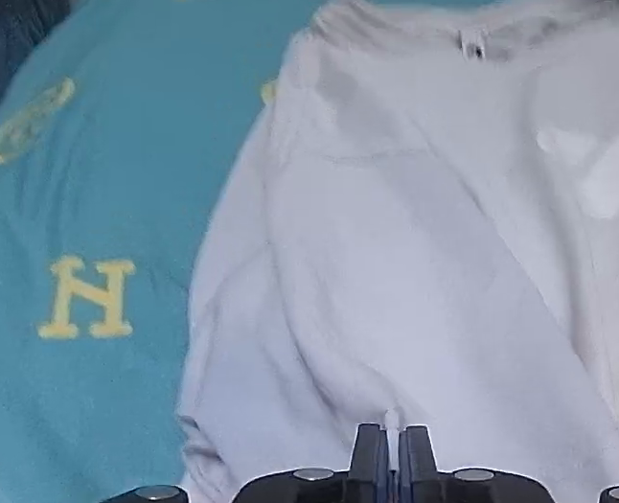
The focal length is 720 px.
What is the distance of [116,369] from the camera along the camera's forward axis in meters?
0.260

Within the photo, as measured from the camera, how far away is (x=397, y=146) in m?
0.335

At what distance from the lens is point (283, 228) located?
0.279 m

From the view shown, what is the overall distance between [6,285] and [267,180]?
5.00 inches

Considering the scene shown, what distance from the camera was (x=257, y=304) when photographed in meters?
0.250

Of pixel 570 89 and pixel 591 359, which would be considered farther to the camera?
pixel 570 89

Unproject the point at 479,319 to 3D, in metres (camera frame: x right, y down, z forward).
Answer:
(0.057, 0.023, 0.235)

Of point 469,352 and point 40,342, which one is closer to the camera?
point 469,352

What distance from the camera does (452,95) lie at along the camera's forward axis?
385 mm

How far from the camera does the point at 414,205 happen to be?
29.4 cm

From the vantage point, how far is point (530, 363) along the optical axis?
21.5 cm

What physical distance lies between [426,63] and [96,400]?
0.288m

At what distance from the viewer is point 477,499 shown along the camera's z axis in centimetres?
10.2

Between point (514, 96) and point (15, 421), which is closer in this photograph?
point (15, 421)

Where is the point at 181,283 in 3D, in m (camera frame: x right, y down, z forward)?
(-0.053, 0.013, 0.294)

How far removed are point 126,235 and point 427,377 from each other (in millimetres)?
168

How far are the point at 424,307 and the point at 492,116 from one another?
0.524ft

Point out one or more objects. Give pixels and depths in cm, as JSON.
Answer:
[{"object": "bed", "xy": [68, 177], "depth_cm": 36.8}]
